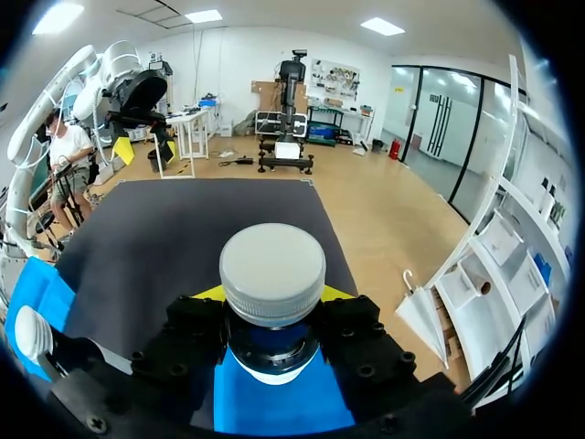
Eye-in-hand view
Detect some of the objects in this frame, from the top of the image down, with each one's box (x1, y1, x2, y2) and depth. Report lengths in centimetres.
tool pegboard: [311, 59, 360, 100], 326.7 cm
cardboard box: [251, 81, 308, 114], 316.4 cm
cardboard box: [324, 98, 343, 108], 354.9 cm
white table: [166, 109, 211, 159], 230.8 cm
white storage bin: [219, 123, 233, 137], 350.5 cm
red fire extinguisher: [389, 138, 401, 160], 344.0 cm
black trash can: [147, 150, 166, 173], 198.2 cm

